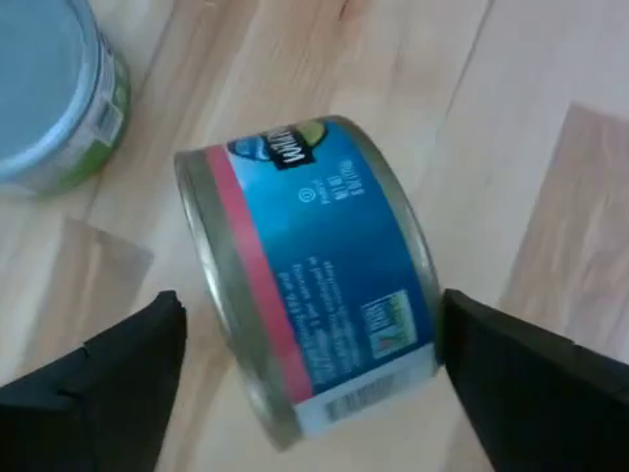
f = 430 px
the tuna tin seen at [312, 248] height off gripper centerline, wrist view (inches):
up: 1
